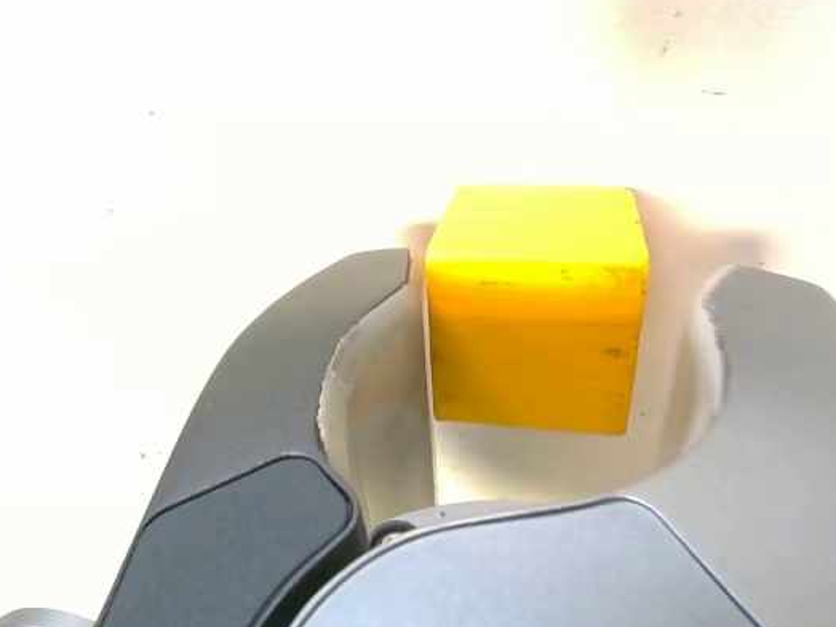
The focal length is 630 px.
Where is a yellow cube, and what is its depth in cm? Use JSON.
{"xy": [536, 272], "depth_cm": 10.0}
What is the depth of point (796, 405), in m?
0.069
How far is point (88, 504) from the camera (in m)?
0.238
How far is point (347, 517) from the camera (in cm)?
6.6
